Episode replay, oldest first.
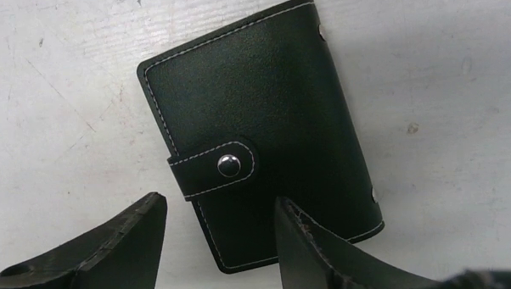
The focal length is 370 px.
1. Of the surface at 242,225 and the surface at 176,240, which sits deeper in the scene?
surface at 176,240
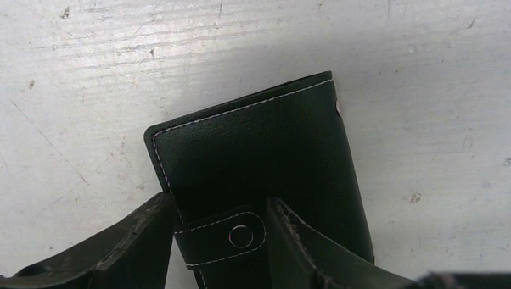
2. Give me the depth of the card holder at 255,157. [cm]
14.6
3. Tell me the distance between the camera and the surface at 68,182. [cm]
16.3
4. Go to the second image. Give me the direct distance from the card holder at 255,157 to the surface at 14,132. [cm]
10.9
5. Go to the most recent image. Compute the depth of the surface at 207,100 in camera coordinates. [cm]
15.9
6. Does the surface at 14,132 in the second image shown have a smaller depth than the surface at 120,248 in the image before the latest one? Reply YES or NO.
NO.
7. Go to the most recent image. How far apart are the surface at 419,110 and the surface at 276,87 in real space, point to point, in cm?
6.7
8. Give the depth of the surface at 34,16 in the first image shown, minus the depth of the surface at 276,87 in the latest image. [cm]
2.7
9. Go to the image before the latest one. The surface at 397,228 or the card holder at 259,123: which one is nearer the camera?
card holder at 259,123
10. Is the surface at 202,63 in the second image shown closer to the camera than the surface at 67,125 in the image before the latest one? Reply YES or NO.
YES.
